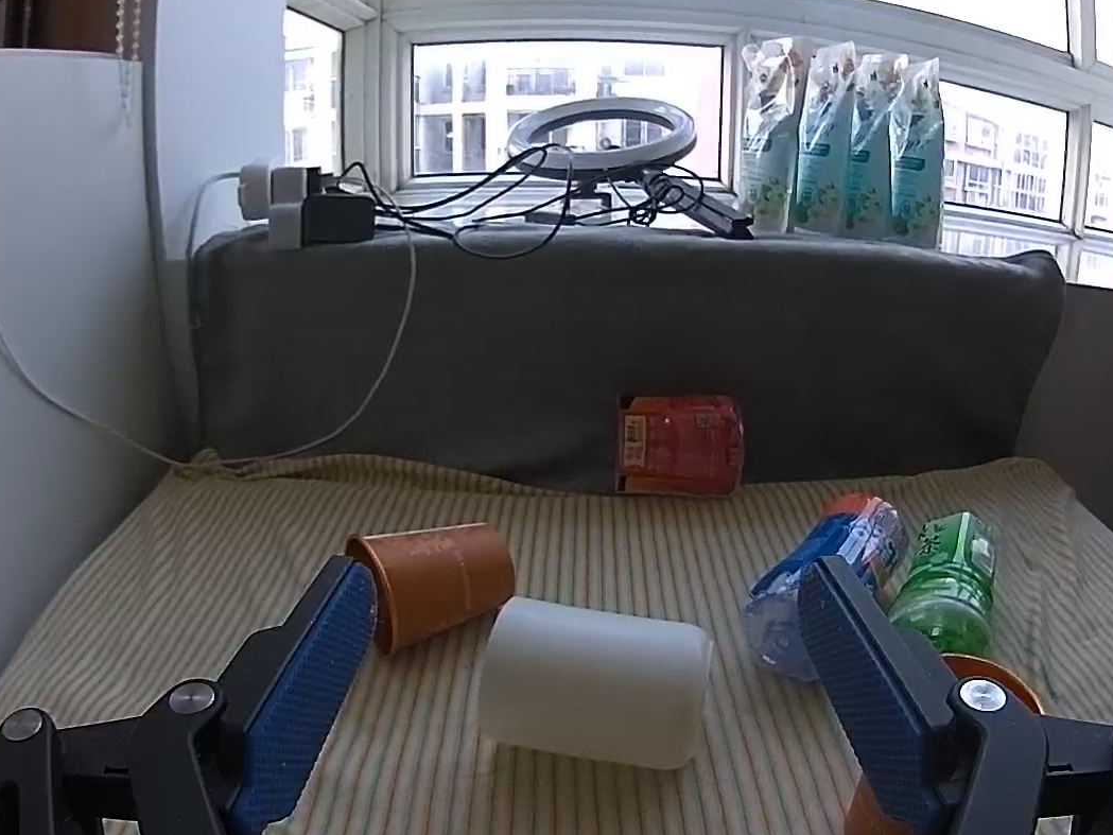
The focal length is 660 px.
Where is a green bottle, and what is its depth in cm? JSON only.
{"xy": [944, 601], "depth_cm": 28.6}
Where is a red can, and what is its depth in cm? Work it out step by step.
Position in the image: (673, 442)
Opposite edges: (618, 445), (743, 445)
Size in pixels = 743 − 618 = 125 px
Real size ≈ 9.6 cm
Distance = focal length × real size ÷ size in pixels = 660 × 9.6 ÷ 125 = 50.7 cm
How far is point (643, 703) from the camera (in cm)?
24.9
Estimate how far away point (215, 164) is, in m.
0.602
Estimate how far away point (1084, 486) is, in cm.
61.0
